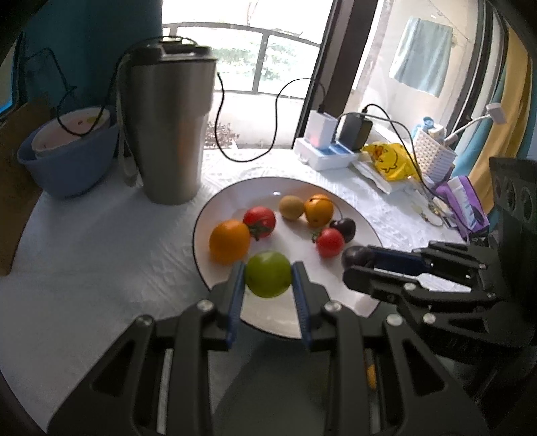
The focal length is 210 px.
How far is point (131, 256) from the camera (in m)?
0.155
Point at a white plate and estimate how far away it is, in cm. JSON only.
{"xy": [364, 223], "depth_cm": 20.8}
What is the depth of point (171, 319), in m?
0.074
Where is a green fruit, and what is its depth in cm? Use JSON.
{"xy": [267, 274], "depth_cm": 10.9}
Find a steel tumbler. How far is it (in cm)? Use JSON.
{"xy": [169, 131], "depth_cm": 15.3}
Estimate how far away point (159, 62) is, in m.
0.105
